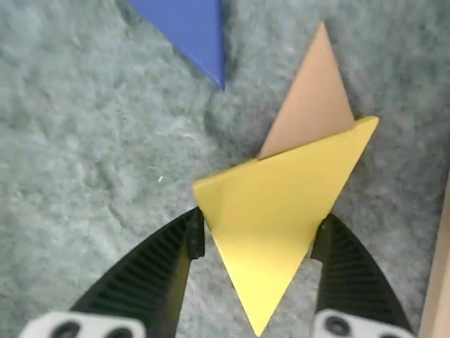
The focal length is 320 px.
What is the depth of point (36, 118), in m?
0.12
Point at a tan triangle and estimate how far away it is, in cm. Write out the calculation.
Pixel: (313, 98)
Edge pixels: (289, 89), (354, 119)
Apparent size = √((354 − 289)² + (119 − 89)²) = 72 px
True size ≈ 2.4 cm
Distance from the camera = focal length × true size ÷ apparent size = 320 × 2.4 ÷ 72 = 10.7 cm
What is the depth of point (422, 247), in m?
0.12
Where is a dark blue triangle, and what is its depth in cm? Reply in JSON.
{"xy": [186, 29], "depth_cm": 10.3}
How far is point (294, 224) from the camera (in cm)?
11.6
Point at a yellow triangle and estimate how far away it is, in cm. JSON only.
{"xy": [281, 191], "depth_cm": 11.3}
